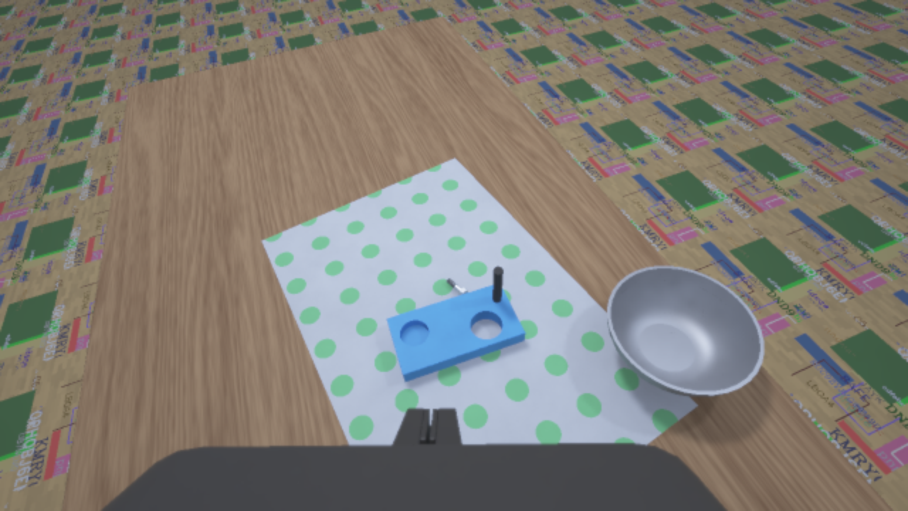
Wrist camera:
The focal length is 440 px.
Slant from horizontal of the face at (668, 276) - 72°
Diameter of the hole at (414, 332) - 0.029 m
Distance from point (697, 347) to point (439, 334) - 0.247 m
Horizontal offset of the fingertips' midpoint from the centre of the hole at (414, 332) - 0.169 m
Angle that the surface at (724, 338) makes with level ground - 51°
